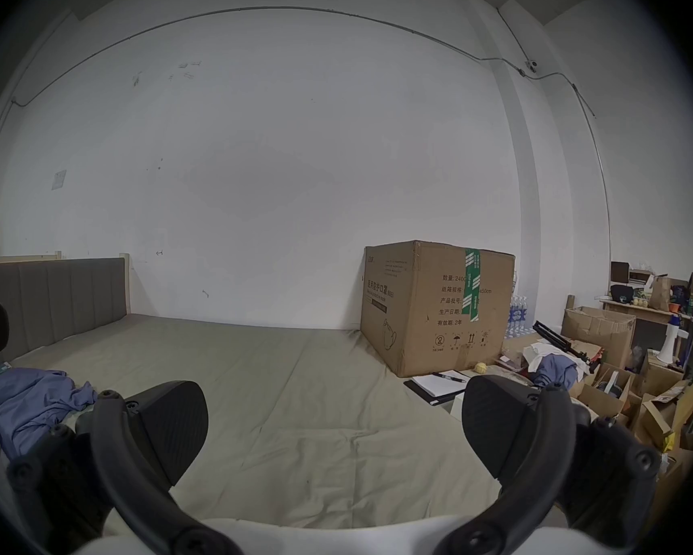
How far away from the viewer does the spot at <212, 288> sit?
=> about 1.16 m
Judging from the image, how far is the spot at <493, 150> from the spot at <363, 186>?
=> about 1.34 m
Tell me the distance between the camera and the spot at <292, 95>.
=> about 1.16 m
What's the depth to the spot at <393, 166>?
=> about 1.34 m
From the camera's viewpoint, is the spot at <493, 150> closer in than the spot at <360, 190>? Answer yes or no.
=> no
Camera-to-spot at <363, 186> range?
=> about 1.31 m
Could you work out the distance between the spot at <360, 190> and the spot at <292, 95>?
=> about 0.80 m
